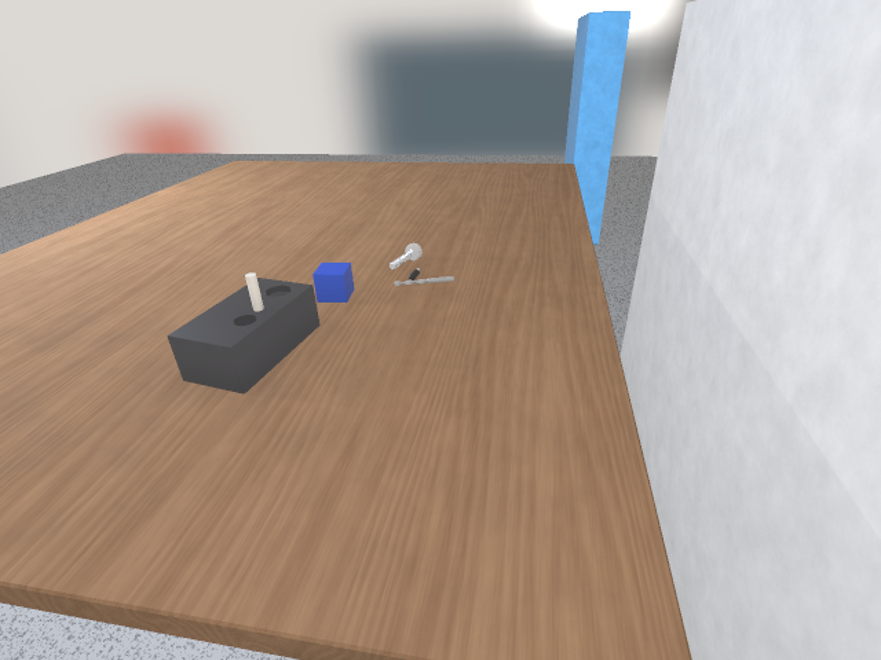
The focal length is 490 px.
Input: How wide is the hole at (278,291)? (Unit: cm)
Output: 3
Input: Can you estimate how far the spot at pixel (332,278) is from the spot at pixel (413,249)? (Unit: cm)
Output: 19
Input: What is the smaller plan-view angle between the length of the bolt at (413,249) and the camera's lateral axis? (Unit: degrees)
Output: 63
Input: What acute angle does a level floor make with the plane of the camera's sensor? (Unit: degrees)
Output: 60
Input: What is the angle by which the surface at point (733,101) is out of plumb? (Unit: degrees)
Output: 0
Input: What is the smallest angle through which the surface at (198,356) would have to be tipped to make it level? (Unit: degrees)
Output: 90
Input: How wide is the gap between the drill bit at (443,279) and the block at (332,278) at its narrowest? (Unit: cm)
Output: 6
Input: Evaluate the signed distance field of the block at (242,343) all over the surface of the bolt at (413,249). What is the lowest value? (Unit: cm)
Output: 19
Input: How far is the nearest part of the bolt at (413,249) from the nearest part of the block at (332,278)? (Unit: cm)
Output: 8
